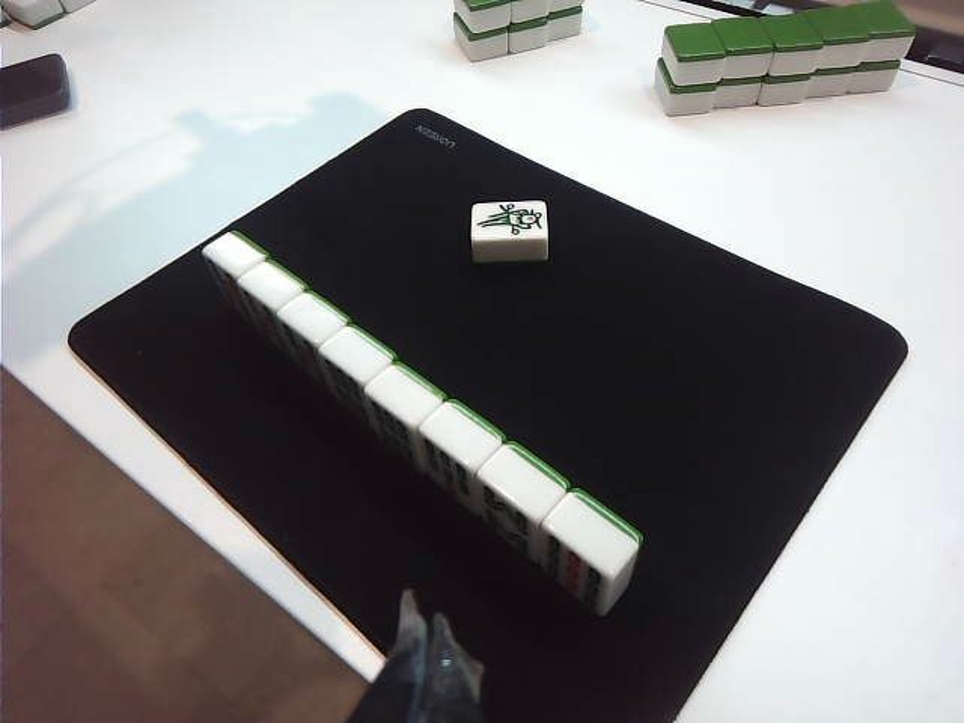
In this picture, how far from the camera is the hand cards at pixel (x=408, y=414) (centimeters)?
28.8 centimeters.

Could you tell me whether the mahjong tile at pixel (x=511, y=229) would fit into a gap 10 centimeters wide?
Yep

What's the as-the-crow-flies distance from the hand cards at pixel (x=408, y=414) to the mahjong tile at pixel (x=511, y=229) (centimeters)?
Somewhere around 14.8 centimeters.

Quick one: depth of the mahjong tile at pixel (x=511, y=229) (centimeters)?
Roughly 38.9 centimeters from the viewpoint.

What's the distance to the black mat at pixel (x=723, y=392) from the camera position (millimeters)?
Depth: 340 millimeters.

